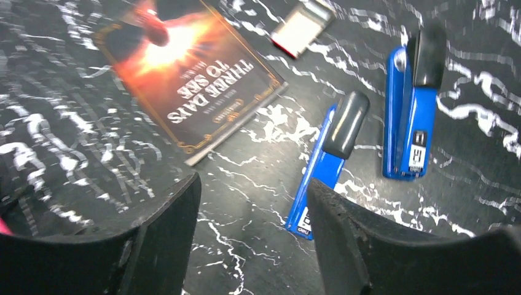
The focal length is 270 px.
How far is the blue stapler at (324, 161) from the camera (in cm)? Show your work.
Actual span: about 3.2 cm
Edge pixels: (311, 156), (342, 168)
Span in the image = sqrt((342 - 311)^2 + (168 - 156)^2) = 33 px
Depth = focal length * actual span / span in the image = 270 * 3.2 / 33 = 26.2 cm
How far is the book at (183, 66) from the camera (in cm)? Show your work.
Actual span: about 14.3 cm
Edge pixels: (139, 103), (232, 27)
Span in the image = sqrt((232 - 139)^2 + (103 - 27)^2) = 120 px
Depth = focal length * actual span / span in the image = 270 * 14.3 / 120 = 32.2 cm
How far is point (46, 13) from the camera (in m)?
0.359
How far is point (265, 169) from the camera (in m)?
0.294
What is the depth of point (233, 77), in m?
0.308
